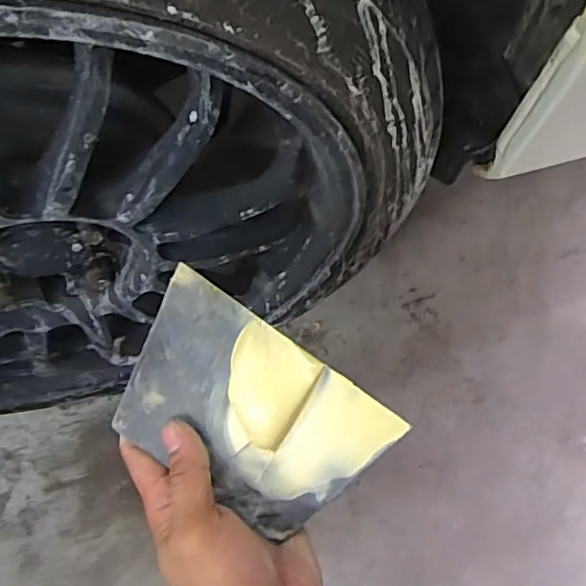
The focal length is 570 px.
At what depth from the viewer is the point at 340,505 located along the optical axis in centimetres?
65.0

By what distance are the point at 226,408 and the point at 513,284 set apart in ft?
1.854

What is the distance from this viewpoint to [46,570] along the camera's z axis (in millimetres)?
611

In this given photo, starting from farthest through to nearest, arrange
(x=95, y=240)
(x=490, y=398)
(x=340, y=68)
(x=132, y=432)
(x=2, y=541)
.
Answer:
(x=490, y=398) > (x=2, y=541) > (x=95, y=240) > (x=132, y=432) > (x=340, y=68)

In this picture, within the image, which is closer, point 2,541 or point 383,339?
point 2,541

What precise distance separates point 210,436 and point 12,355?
1.150 ft

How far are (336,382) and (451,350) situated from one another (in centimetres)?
45.8

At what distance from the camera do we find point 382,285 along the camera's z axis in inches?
29.36

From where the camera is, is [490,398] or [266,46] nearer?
[266,46]

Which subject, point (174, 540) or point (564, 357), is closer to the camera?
point (174, 540)

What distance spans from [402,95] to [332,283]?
0.241 m

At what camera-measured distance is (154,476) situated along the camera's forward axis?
31.3cm

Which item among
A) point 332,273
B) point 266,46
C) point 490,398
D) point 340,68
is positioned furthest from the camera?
point 490,398

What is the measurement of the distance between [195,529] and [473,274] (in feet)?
1.887

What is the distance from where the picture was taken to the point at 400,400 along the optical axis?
27.94 inches

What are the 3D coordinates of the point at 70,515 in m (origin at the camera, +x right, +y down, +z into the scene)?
(-0.246, 0.246, 0.630)

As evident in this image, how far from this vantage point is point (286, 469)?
30.6cm

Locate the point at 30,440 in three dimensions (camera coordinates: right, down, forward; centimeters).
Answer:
(-30.3, 17.1, 65.7)

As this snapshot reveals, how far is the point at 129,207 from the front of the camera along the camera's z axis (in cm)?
35.0

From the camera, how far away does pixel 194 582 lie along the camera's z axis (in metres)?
0.265

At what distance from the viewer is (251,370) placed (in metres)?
0.298

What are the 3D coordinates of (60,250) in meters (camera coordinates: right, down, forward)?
(-0.174, -0.032, 0.427)

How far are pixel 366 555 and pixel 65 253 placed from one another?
454 mm
